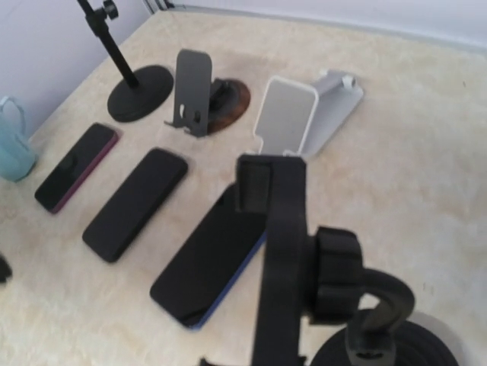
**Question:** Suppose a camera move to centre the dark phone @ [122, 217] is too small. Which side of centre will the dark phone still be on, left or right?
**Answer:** Left

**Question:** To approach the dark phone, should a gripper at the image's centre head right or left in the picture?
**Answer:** Left

